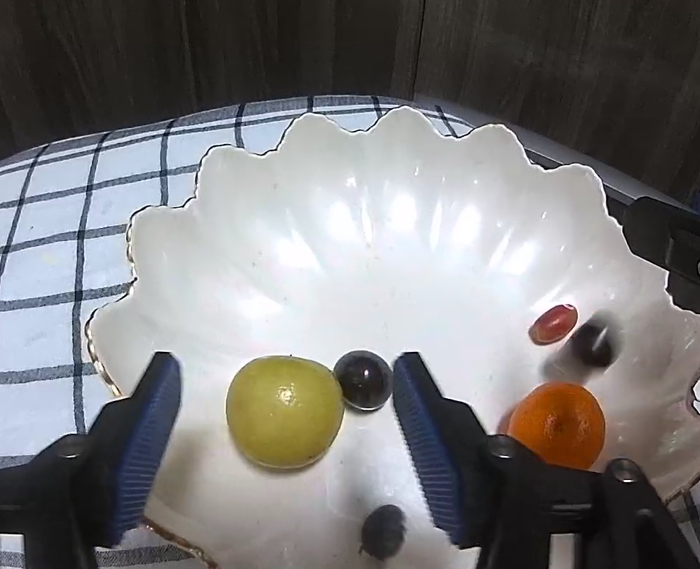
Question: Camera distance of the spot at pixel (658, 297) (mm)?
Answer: 199 mm.

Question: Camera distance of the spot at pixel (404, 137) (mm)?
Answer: 266 mm.

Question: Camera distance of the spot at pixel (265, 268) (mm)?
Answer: 246 mm.

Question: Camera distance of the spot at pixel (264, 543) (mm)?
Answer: 147 mm.

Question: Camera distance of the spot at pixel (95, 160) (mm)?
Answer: 311 mm.

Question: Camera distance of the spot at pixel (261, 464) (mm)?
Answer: 167 mm.

